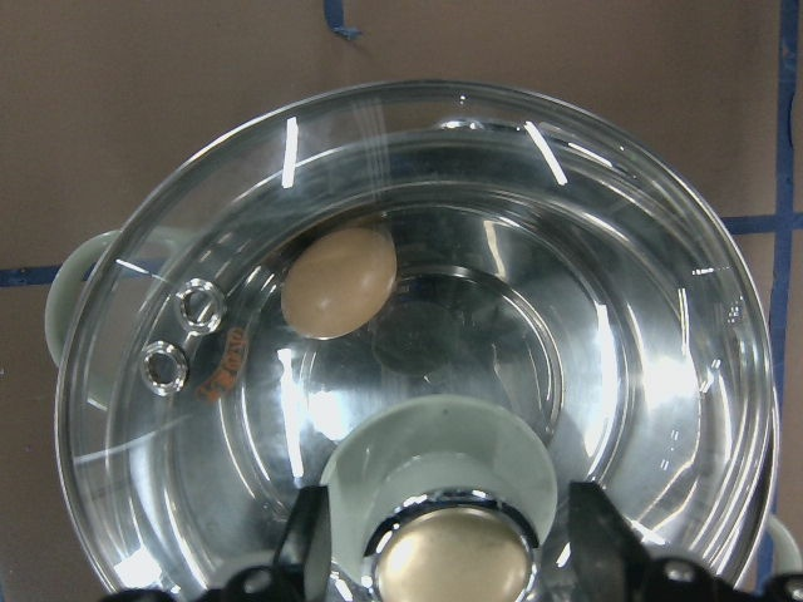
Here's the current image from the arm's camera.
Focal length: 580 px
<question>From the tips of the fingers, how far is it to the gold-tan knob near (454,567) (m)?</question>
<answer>0.02 m.</answer>
